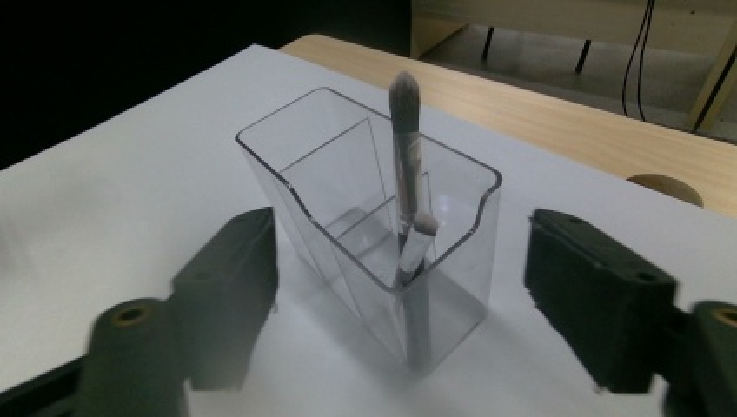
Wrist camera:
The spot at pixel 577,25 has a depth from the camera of 119.3 cm.
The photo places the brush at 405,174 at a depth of 16.1 cm.
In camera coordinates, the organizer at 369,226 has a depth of 24.6 cm.
